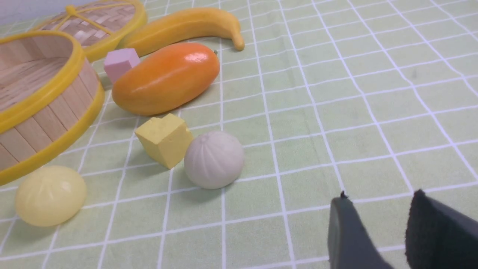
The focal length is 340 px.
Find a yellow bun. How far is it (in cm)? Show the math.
Pixel: (50, 197)
Edge pixels: (50, 166), (50, 225)
Apparent span = 225 - 166 = 59 px
True span ≈ 5.1 cm
Distance = focal length * true span / apparent span = 340 * 5.1 / 59 = 29.4 cm
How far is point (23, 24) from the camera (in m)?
0.689
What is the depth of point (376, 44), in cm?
40.5
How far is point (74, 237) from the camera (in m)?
0.283
